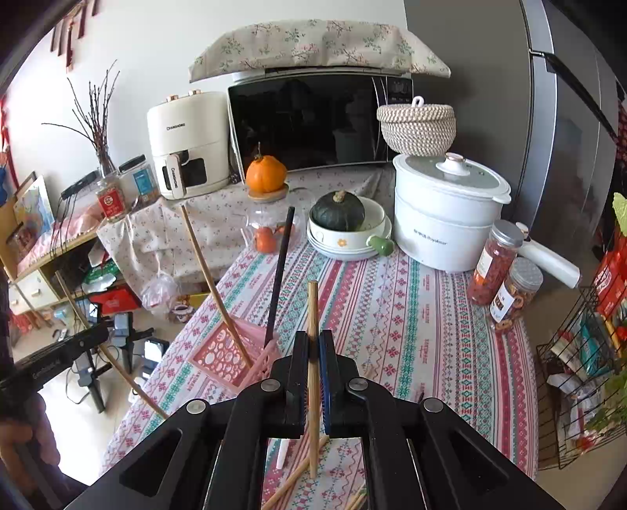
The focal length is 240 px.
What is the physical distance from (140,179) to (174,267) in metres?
0.293

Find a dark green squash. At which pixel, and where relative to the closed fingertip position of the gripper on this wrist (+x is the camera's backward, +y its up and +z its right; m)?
(339, 212), offset (-0.297, 0.152, 0.042)

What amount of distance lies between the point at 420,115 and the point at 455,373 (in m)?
0.427

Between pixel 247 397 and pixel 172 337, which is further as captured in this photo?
pixel 172 337

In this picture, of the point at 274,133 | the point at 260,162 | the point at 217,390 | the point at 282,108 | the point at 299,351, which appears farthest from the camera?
the point at 274,133

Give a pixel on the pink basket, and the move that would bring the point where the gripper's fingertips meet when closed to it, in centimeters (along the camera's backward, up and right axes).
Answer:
[231, 355], offset (-15.1, -6.3, -10.6)

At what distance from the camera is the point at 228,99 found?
0.402 meters

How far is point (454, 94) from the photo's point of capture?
18.65 inches

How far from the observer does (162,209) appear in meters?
0.571

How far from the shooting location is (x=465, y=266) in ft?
1.285

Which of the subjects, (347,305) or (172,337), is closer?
(347,305)

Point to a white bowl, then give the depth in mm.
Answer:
[348, 231], 409 mm

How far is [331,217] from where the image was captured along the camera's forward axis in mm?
428

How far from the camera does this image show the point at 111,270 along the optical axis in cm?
62.3

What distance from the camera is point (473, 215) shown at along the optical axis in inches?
12.42

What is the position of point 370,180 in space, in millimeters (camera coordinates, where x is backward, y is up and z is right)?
(-630, 269, 156)

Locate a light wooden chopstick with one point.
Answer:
(313, 353)

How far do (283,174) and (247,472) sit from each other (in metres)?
0.460

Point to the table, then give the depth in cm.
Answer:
[411, 314], 36.3 cm

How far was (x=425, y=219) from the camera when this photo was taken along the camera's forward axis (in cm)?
36.7

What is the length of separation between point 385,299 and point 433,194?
0.624ft

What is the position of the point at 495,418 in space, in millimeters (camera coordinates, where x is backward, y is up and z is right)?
(-210, -188, 239)

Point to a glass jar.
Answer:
(270, 231)
